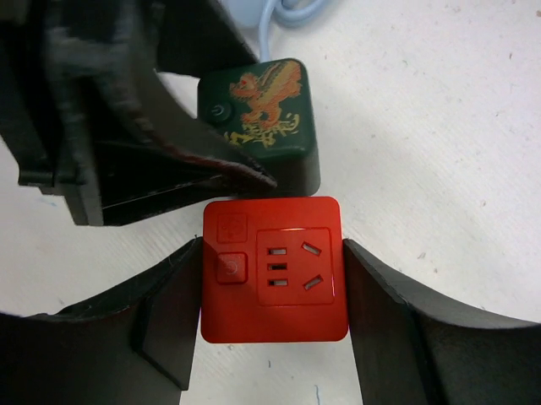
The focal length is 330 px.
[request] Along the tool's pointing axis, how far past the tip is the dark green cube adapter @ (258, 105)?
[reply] around 56 mm
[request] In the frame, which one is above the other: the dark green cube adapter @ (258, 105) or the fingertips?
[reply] the dark green cube adapter @ (258, 105)
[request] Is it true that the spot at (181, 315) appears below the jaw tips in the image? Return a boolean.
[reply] true
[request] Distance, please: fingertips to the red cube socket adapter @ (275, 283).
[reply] around 19 mm
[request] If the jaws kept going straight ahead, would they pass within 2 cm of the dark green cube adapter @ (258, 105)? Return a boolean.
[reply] false
